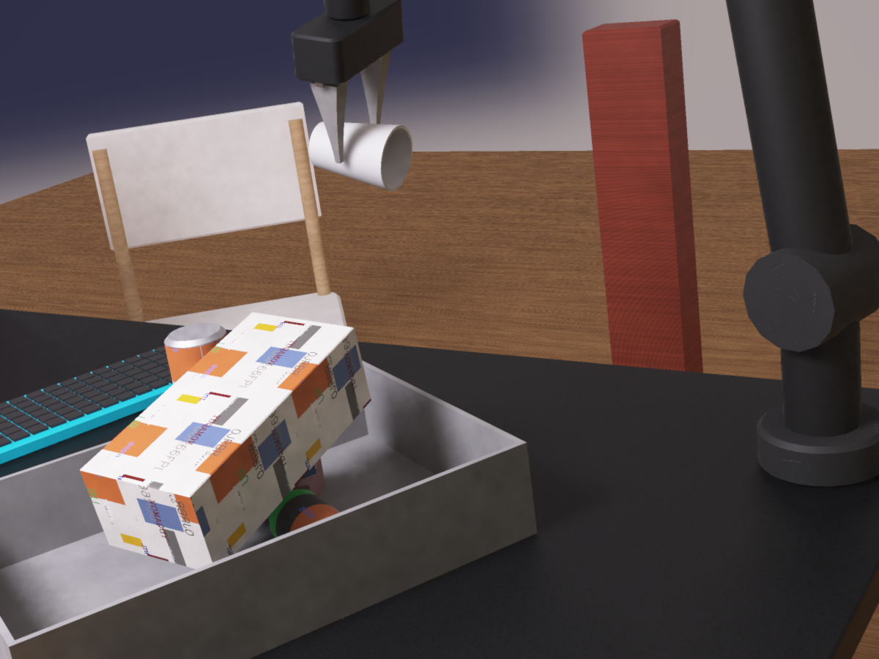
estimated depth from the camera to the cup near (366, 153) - 1.28 m
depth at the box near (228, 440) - 0.87 m
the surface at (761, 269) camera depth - 0.94 m
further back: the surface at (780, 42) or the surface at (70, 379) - The surface at (70, 379)
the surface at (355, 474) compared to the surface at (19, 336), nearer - The surface at (355, 474)
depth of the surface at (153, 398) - 1.31 m
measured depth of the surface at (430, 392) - 1.25 m
